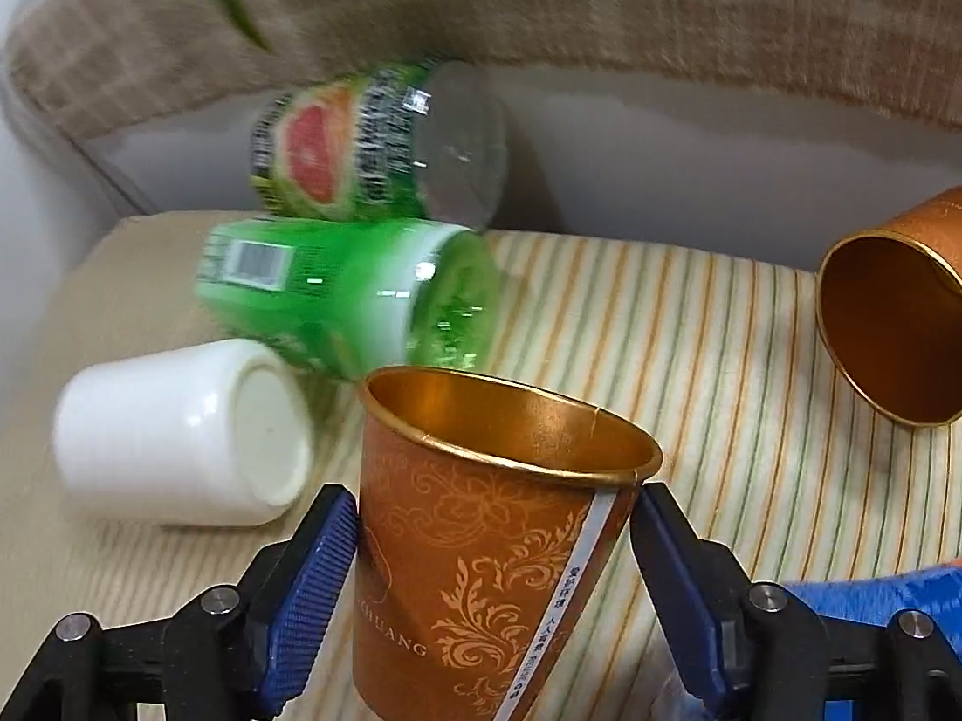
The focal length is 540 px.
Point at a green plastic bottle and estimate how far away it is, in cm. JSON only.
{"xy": [347, 299], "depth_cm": 16.6}
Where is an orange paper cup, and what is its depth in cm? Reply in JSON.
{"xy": [497, 492], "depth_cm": 9.0}
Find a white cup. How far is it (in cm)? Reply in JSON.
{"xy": [201, 434], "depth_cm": 15.4}
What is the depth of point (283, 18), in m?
0.202
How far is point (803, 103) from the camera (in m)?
0.168
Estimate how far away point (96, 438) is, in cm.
16.0
